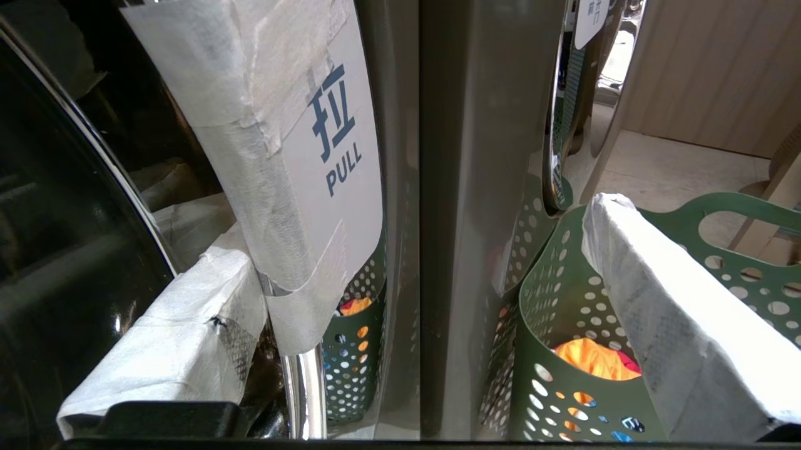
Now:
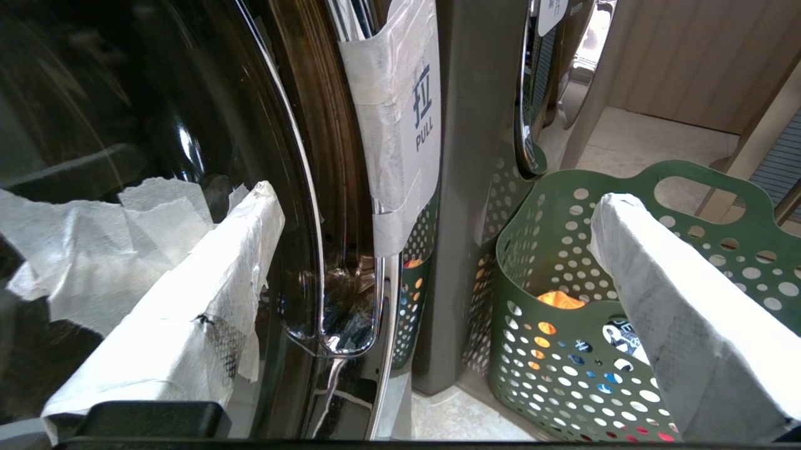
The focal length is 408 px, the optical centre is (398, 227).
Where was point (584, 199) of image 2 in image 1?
hidden
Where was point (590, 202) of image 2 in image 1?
hidden
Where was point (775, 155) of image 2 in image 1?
out of view
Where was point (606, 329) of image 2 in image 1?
hidden
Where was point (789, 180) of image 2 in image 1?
out of view
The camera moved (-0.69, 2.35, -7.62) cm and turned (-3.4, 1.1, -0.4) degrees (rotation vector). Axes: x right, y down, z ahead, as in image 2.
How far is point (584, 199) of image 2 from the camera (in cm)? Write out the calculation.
Match in image 1: hidden, so can't triangulate
Depth ≈ 59.2 cm
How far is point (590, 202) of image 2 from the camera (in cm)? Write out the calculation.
Match in image 1: hidden, so can't triangulate
Depth ≈ 59.0 cm
